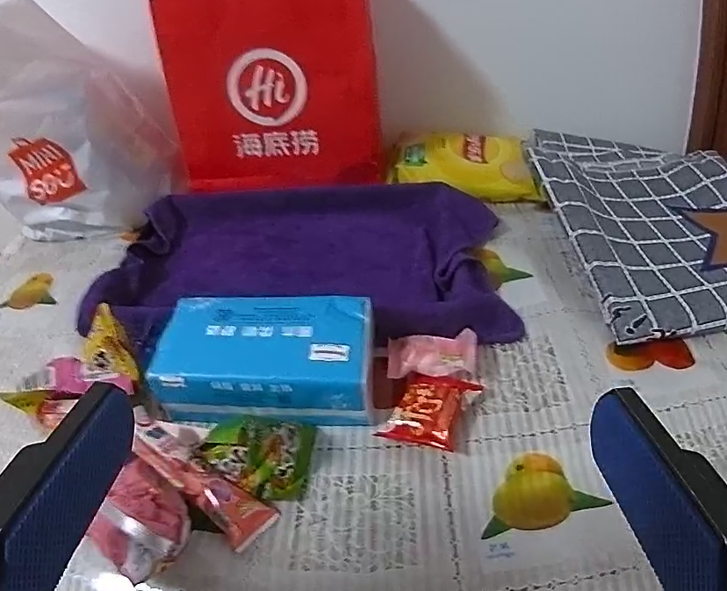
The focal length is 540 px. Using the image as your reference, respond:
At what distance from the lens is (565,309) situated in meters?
0.456

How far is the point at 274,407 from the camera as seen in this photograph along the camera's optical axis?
0.373 m

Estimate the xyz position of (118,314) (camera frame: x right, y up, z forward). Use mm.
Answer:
(-218, -21, 448)

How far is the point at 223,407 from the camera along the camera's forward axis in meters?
0.379

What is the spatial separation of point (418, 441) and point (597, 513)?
13.0cm

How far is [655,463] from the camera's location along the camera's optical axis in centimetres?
8.1

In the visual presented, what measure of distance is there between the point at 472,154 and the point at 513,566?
46.5 centimetres

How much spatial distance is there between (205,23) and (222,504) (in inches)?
17.64

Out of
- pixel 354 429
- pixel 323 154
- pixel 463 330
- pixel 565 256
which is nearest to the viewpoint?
pixel 354 429

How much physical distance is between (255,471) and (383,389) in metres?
0.124

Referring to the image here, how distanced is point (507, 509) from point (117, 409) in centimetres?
28.4

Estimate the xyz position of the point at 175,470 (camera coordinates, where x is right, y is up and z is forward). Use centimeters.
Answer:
(-11.8, -11.3, 31.7)

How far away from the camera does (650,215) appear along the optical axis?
0.530 m

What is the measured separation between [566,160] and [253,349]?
0.422 meters

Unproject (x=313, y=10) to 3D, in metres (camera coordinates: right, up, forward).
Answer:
(-0.049, 0.275, 0.471)

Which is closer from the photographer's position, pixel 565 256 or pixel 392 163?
pixel 565 256

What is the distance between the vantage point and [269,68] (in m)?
0.516

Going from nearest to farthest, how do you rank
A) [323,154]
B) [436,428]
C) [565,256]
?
[436,428] → [565,256] → [323,154]

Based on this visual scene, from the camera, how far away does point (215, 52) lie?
50.6 centimetres

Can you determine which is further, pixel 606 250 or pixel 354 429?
pixel 606 250

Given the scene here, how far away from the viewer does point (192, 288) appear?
52.2 centimetres

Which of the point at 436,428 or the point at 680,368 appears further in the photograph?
the point at 680,368

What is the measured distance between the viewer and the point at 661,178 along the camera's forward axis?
58.4 centimetres
